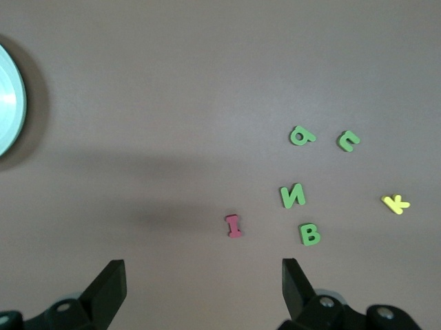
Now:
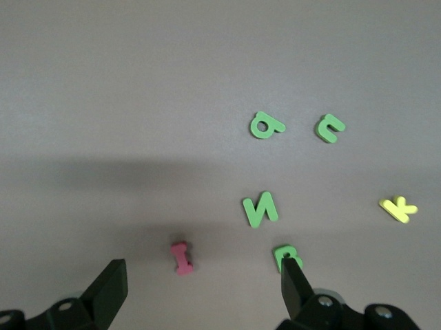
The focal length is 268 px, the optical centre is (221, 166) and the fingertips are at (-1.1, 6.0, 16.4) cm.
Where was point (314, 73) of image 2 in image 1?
[340, 100]
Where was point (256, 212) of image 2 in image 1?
[289, 198]
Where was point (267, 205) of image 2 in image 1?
[297, 193]
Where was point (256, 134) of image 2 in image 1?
[294, 141]
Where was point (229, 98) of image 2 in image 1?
[276, 114]
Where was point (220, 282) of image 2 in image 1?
[259, 246]
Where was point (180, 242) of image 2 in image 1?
[232, 214]
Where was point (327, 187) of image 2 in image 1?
[343, 184]
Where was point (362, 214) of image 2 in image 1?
[367, 206]
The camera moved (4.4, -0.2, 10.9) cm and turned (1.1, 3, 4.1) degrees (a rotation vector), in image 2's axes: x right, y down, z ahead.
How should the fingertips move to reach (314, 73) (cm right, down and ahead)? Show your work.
Match in image 1: (340, 100)
Lens distortion: small
Corrected for the turn = (340, 100) rotated by (-1.1, -3, -4.1) degrees = (318, 99)
Shift in y = 99 - 73 = 26 px
Pixels from centre = 99 - 166 = -67 px
Depth = (focal length × move down - pixels from centre × move ahead) / shift = (268 × (-0.2) - (-67) × 10.9) / 26 = (-53.6 - (-730.3)) / 26 = 676.7 / 26 = 26.0 cm
Right of the camera = (x - centre x) × depth / focal length = (314 - 221) × 26.0 / 268 = 9.0 cm
Down from the camera = (y - centre y) × depth / focal length = (73 - 166) × 26.0 / 268 = -9.0 cm
From the fingertips = (right, down, depth) - fingertips = (9.0, -9.0, 26.0) - (-1.1, 6.0, 16.4) = (10.1, -15.0, 9.6) cm
Would the fingertips close on that exact spot? no
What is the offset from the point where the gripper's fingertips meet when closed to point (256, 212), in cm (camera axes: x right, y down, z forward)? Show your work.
Match in image 1: (289, 198)
Lens distortion: small
Corrected for the turn = (289, 198) rotated by (-1.1, -3, -4.1) degrees = (277, 198)
Shift in x = 277 - 256 = 21 px
Pixels from centre = 277 - 221 = 56 px
Depth = (focal length × move right - pixels from centre × move ahead) / shift = (268 × 4.4 - 56 × 10.9) / 21 = (1179.2 - 610.4) / 21 = 568.8 / 21 = 27.1 cm
Right of the camera ≈ 3.5 cm
Down from the camera ≈ 4.8 cm
From the fingertips = (right, down, depth) - fingertips = (3.5, 4.8, 27.1) - (-1.1, 6.0, 16.4) = (4.6, -1.2, 10.7) cm
Would the fingertips close on that exact spot? no
